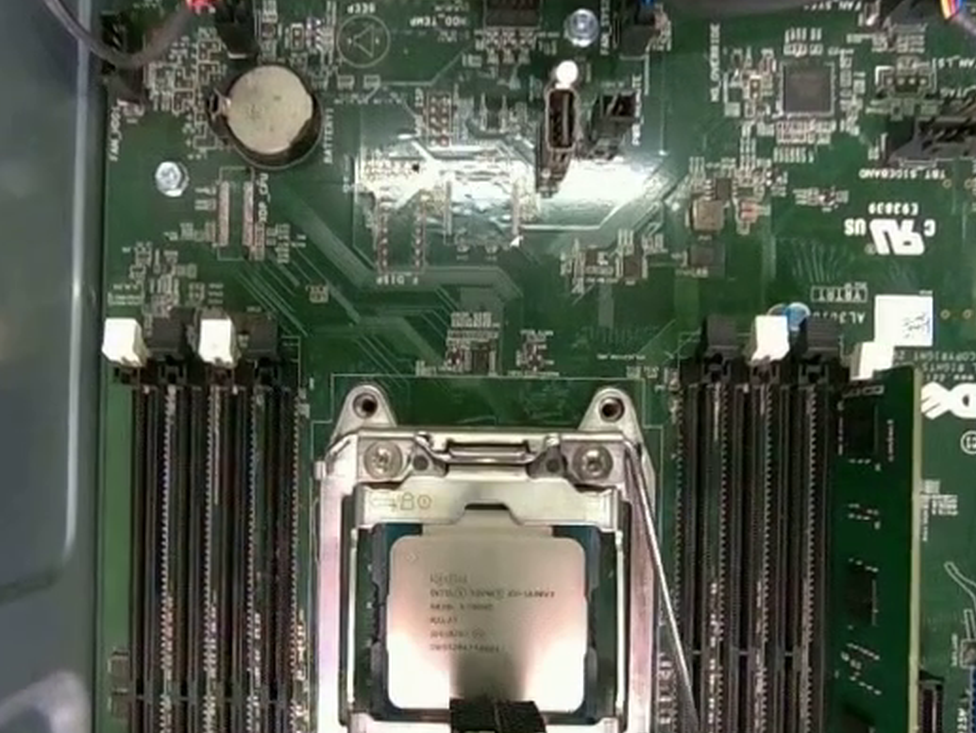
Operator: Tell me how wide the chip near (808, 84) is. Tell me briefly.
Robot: 1.2 centimeters
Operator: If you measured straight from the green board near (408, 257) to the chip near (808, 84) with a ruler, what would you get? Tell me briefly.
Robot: ~10.0 centimeters
